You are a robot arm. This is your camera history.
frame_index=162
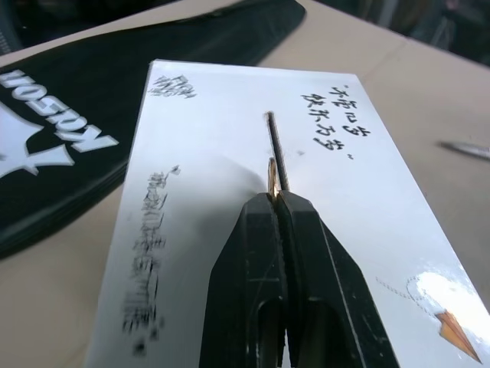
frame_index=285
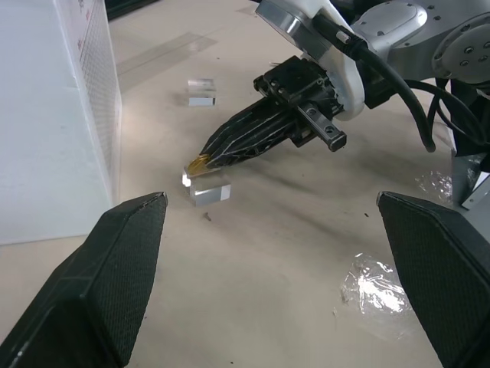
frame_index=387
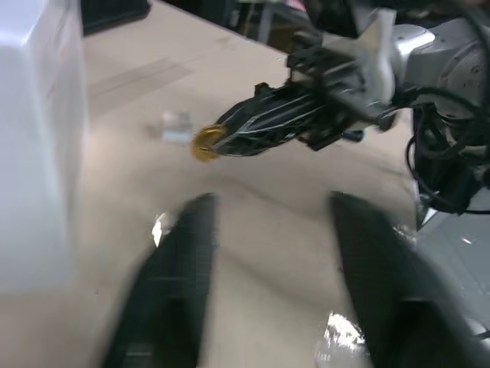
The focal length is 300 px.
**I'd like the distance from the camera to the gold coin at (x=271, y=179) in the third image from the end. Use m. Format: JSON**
{"answer_m": 0.116}

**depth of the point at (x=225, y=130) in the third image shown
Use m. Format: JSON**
{"answer_m": 0.174}

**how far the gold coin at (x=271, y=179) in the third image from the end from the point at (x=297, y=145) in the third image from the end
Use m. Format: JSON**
{"answer_m": 0.032}

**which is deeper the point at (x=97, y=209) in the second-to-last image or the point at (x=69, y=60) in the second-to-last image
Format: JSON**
{"answer": "point at (x=97, y=209) in the second-to-last image"}

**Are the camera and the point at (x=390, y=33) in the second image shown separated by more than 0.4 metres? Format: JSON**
{"answer": false}

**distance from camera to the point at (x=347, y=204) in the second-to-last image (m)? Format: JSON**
{"answer_m": 0.256}

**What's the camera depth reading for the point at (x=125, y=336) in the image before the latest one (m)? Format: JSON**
{"answer_m": 0.068}

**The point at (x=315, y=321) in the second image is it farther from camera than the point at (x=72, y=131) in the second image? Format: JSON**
{"answer": true}

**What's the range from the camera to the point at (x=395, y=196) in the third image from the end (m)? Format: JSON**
{"answer_m": 0.128}

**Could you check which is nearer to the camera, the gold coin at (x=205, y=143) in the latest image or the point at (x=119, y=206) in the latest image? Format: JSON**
{"answer": "gold coin at (x=205, y=143) in the latest image"}

